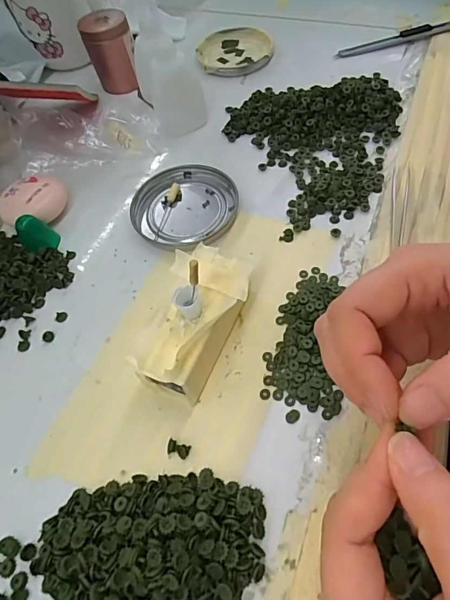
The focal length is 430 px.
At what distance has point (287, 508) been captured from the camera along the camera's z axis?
221 mm

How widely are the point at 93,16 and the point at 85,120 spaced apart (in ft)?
0.341

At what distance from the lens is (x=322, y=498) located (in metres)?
0.220

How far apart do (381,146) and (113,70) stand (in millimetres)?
265

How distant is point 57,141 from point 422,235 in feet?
0.990

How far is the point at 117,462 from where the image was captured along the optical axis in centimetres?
24.5

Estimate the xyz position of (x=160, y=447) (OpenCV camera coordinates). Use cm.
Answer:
(-3.3, 7.6, 24.5)

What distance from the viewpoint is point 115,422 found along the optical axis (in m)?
0.255

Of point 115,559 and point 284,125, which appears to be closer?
point 115,559

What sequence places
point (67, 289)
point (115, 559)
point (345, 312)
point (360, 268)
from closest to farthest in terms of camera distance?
point (345, 312) → point (115, 559) → point (360, 268) → point (67, 289)

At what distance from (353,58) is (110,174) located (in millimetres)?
267

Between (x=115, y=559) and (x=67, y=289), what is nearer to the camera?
(x=115, y=559)

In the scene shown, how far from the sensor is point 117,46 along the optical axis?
37.8cm

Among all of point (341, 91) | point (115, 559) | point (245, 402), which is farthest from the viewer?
point (341, 91)

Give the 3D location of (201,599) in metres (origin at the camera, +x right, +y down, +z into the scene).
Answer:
(-0.009, 0.125, 0.205)

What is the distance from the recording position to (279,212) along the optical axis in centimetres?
31.1

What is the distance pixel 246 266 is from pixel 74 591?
16.9 centimetres

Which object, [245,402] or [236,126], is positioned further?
[236,126]

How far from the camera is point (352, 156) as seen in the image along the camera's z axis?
1.063 ft

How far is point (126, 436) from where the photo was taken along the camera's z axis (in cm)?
25.1

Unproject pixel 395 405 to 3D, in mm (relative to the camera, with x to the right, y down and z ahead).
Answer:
(62, 37, 158)

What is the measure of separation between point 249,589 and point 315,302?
5.70 inches

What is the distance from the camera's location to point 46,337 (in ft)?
0.935
